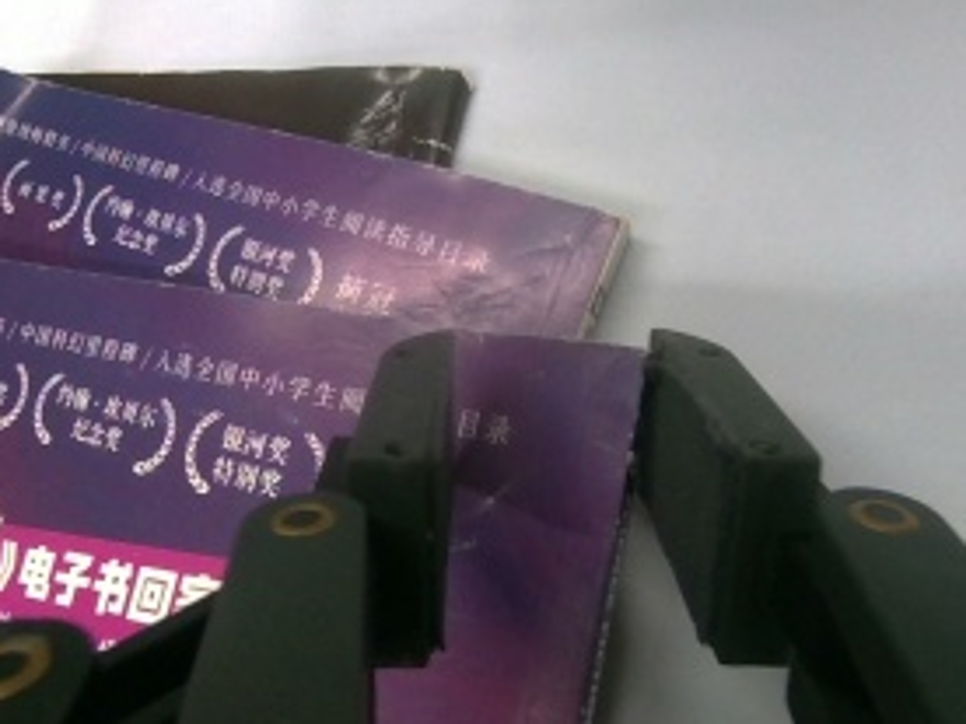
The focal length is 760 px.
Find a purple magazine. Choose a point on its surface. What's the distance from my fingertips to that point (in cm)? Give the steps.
Where the fingertips would meet: pixel (543, 389), depth ≈ 11.2 cm
Purple magazine: pixel (71, 176), depth ≈ 17.5 cm
Forward = object depth - fingertip depth = 17.5 - 11.2 = 6.3 cm
Right of the fingertips ≈ -10.4 cm
Down from the fingertips ≈ -4.5 cm
Total distance = sqrt(forward^2 + right^2 + down^2) = sqrt(6.3^2 + (-10.4)^2 + (-4.5)^2) = 13.0 cm
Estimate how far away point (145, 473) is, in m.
0.137
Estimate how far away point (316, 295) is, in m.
0.137
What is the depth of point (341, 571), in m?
0.062
